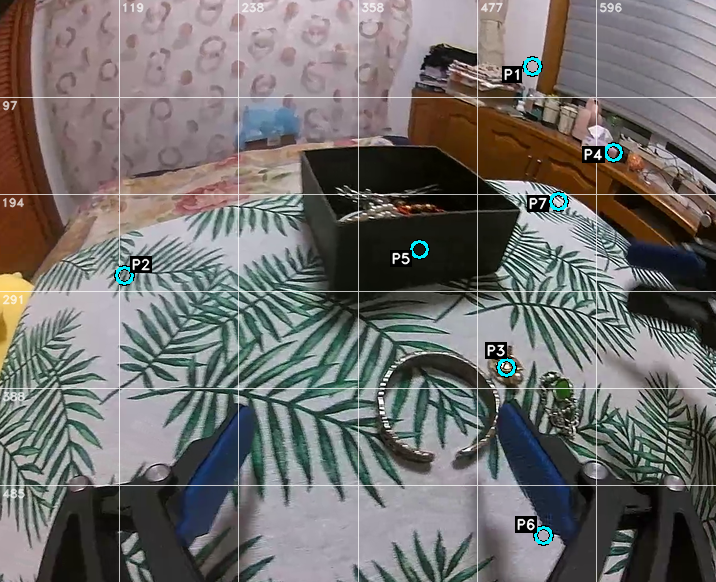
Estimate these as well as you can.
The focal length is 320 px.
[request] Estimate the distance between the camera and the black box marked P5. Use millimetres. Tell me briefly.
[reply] 191 mm.
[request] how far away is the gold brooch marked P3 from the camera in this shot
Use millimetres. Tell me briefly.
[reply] 165 mm.
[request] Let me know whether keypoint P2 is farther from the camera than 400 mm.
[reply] no
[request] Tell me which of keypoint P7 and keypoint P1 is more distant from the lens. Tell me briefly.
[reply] That would be keypoint P1.
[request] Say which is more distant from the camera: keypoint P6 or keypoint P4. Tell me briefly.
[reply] Farther: keypoint P4
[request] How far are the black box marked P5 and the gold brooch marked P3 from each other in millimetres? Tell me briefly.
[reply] ~87 mm
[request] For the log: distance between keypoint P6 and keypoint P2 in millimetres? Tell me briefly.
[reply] My estimate is 329 mm.
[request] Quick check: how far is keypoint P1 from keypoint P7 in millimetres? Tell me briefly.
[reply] I'd say 1799 mm.
